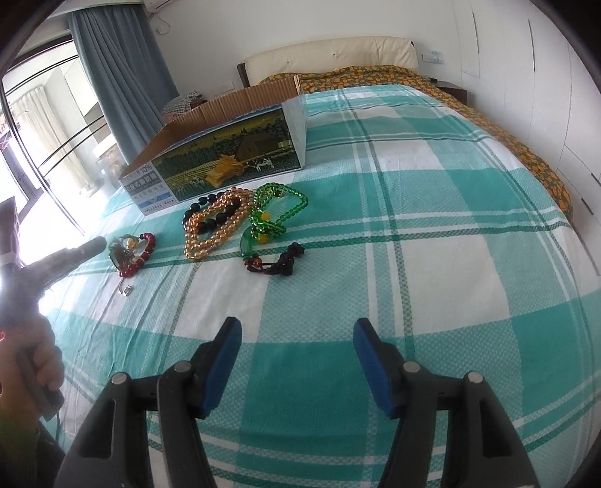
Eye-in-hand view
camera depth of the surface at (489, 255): 0.132 meters.
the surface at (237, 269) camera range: 0.189 meters.
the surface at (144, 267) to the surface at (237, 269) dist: 0.140 meters.
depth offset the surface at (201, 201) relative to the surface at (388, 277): 0.118 meters.
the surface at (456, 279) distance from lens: 0.131 meters.
